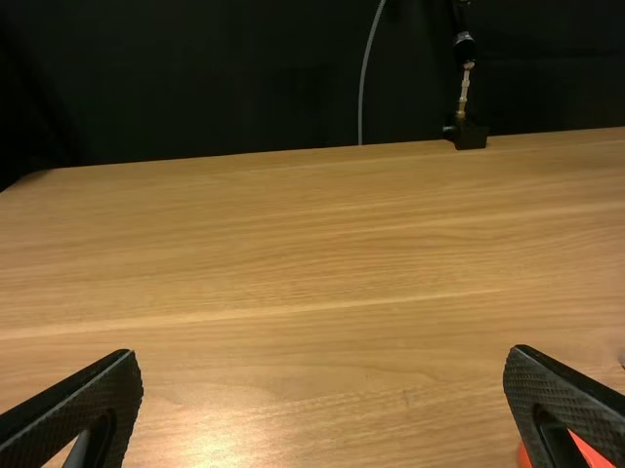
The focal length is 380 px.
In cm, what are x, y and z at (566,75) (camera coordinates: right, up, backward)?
(44.2, 27.7, -66.6)

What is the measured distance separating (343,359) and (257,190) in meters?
0.278

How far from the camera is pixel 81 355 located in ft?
0.916

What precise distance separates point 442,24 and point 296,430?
63.1 centimetres

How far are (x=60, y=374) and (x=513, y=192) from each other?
1.582 feet

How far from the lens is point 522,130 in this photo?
2.344 ft

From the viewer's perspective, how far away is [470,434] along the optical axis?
0.219m

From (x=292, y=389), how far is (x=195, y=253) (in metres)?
0.187

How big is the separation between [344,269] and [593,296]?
8.05 inches

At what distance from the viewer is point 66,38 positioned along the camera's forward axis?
1.876ft

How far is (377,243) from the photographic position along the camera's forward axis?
0.382m

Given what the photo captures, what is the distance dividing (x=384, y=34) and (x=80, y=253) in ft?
1.759

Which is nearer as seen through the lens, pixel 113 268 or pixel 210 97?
pixel 113 268

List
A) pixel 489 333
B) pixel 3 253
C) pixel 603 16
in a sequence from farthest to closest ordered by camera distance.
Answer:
pixel 603 16 > pixel 3 253 > pixel 489 333

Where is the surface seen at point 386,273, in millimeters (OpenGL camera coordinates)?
(63, -37, -342)

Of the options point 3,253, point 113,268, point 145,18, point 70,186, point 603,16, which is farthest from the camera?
point 603,16

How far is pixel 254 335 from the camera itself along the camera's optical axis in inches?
11.34

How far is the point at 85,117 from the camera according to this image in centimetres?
63.5

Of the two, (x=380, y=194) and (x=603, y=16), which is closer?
(x=380, y=194)

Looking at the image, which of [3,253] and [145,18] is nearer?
[3,253]

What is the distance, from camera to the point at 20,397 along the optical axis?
0.828ft

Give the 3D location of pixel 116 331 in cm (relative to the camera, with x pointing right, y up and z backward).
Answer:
(-15.6, -7.8, -29.7)

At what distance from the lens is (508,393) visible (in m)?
0.080
